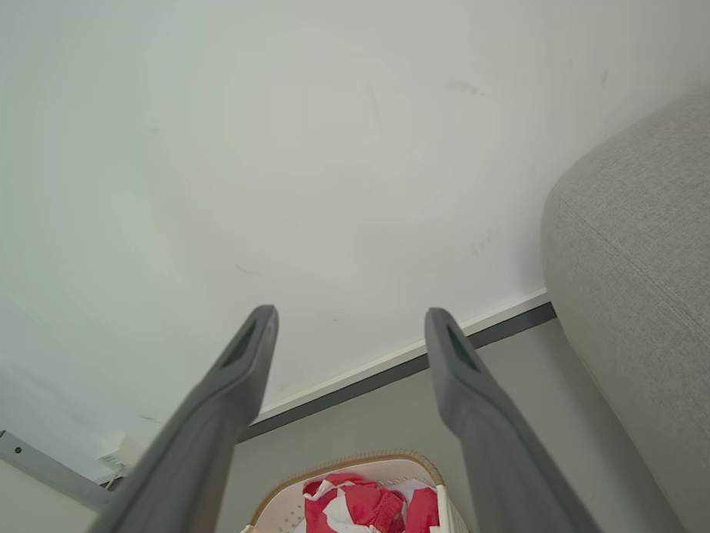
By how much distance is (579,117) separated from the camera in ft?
1.676

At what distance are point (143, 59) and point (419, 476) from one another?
0.646 meters

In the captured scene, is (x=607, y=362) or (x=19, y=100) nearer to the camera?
(x=607, y=362)

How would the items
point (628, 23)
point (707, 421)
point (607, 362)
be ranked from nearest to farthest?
point (707, 421) → point (607, 362) → point (628, 23)

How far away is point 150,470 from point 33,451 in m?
0.979

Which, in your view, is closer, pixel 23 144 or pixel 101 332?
pixel 23 144

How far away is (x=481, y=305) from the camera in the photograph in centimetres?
67.7

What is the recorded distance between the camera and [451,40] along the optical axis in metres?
0.470

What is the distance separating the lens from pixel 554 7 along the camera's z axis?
0.449 m

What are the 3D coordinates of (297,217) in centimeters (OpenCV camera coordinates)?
(-9.2, -7.7, 59.5)

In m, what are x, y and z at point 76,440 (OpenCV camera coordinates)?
(-0.736, 0.456, 0.923)

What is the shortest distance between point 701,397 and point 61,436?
126.2 centimetres

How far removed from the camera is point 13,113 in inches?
20.38

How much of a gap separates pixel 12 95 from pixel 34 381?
2.094 feet

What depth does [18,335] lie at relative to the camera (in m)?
0.734

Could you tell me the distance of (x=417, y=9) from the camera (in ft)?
1.495

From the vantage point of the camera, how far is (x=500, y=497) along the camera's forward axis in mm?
59

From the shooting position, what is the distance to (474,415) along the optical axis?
0.072 meters

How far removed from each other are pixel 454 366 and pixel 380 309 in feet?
1.991

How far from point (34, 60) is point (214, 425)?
25.43 inches

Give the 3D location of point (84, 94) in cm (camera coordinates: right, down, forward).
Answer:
(-36.7, -23.4, 50.6)

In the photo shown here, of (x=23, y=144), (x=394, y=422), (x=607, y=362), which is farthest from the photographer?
(x=394, y=422)

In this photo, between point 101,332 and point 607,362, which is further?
point 101,332
